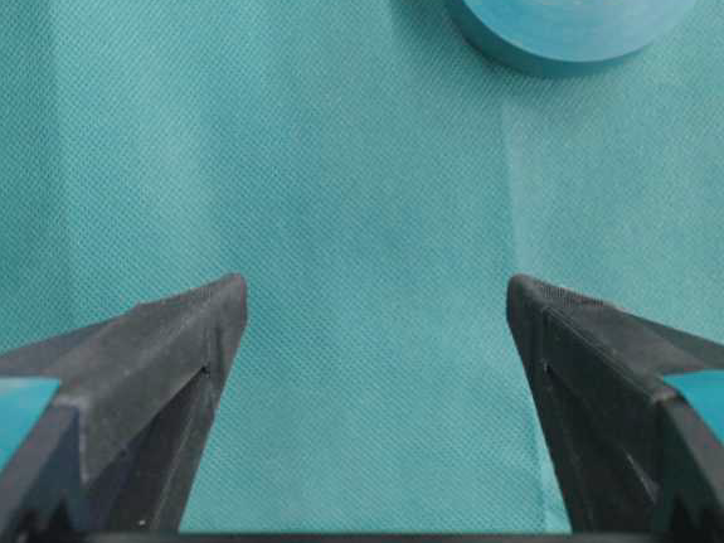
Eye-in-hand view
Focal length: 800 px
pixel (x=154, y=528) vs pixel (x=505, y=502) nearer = pixel (x=154, y=528)
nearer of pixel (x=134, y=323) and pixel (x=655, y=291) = pixel (x=134, y=323)
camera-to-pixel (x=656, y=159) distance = 9 inches
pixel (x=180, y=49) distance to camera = 9 inches
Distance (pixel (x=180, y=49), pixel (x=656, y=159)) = 5 inches
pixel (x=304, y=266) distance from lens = 9 inches
